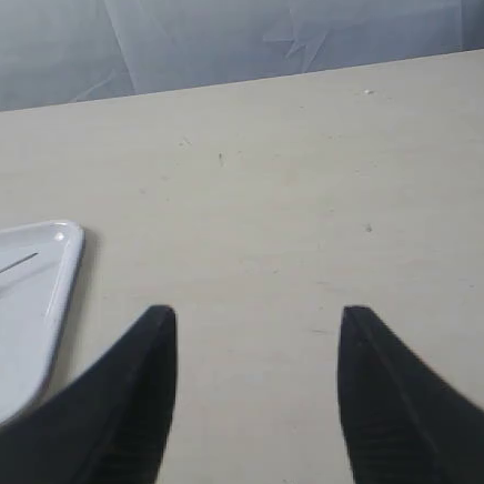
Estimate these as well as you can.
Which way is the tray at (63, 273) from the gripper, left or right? left
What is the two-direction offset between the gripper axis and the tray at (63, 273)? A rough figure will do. left 6 inches; down 5 inches
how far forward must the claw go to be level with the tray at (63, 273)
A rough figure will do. 11 inches
